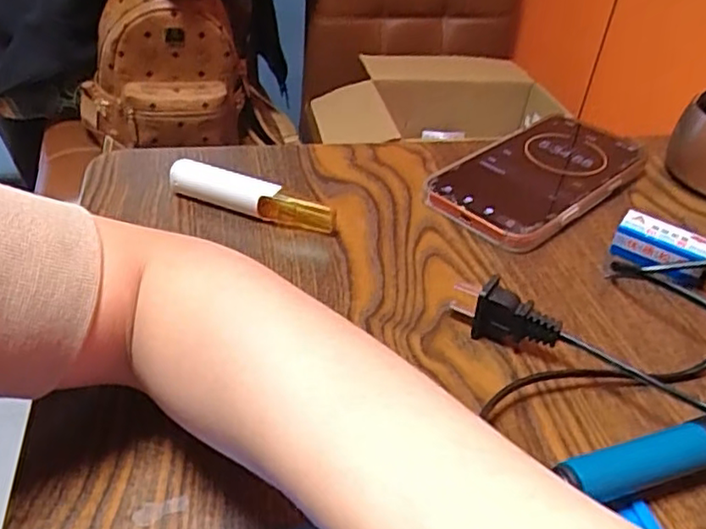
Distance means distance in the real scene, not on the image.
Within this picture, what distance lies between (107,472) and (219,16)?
0.842m

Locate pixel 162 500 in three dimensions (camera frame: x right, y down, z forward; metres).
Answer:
(-0.070, 0.086, 0.235)

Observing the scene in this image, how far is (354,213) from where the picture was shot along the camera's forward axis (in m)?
0.398

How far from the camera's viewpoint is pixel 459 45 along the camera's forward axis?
4.250 ft

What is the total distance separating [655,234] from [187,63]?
767mm

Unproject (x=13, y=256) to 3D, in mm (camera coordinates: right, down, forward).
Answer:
(-103, -2, 194)

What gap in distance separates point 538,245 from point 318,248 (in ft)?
0.423

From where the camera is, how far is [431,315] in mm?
332

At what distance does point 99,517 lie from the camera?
0.228m

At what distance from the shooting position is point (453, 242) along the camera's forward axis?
38.3cm

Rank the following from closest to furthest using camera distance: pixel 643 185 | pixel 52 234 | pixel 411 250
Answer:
pixel 52 234 < pixel 411 250 < pixel 643 185

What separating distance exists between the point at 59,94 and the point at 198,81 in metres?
0.326

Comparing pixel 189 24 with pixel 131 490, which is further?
pixel 189 24

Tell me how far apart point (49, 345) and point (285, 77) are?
4.675 ft

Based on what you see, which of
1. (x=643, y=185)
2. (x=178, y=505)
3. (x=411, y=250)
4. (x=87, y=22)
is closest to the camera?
(x=178, y=505)

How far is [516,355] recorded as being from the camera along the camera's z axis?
313 millimetres

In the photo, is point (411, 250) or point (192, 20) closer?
point (411, 250)

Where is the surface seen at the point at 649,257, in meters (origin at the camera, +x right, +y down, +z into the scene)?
(0.167, -0.004, 0.367)

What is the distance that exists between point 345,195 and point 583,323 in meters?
0.166

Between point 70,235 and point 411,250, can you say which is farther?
point 411,250

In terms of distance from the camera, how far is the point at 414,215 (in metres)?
0.393

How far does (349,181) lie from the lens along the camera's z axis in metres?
0.428

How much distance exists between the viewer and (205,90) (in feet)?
3.219
